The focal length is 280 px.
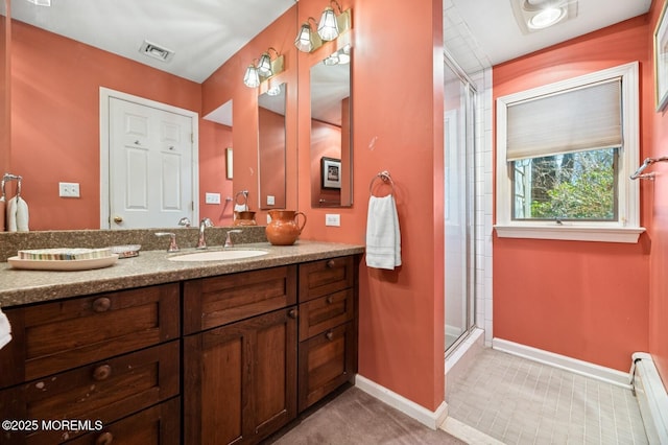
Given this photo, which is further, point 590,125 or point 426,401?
point 590,125

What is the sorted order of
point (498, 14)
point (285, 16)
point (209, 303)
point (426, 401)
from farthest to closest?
point (285, 16), point (498, 14), point (426, 401), point (209, 303)

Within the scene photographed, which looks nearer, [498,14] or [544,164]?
[498,14]

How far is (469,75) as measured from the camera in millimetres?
2367

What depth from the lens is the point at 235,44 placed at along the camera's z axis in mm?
1782

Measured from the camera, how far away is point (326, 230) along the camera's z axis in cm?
189

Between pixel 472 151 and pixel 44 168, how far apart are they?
8.70ft

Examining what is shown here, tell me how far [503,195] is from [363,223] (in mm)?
1327

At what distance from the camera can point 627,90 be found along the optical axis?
1.73 meters

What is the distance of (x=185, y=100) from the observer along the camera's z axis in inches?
59.9

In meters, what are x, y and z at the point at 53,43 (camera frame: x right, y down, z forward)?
(-1.16, -0.74, 1.15)

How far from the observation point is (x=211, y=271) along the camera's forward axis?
3.28 feet

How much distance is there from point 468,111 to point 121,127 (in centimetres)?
236

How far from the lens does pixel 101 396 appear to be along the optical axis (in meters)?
0.80

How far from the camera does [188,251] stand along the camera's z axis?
4.84 feet

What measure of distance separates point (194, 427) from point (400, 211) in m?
1.28

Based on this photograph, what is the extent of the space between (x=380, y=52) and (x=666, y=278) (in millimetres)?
1860

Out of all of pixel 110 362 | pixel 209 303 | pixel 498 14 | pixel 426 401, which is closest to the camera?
pixel 110 362

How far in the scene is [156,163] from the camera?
1420 millimetres

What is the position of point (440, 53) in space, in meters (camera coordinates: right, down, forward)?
(0.55, -0.87, 1.43)

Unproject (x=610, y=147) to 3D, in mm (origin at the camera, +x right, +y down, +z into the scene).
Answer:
(1784, -482, 1792)

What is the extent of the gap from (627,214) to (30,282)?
2.85 meters
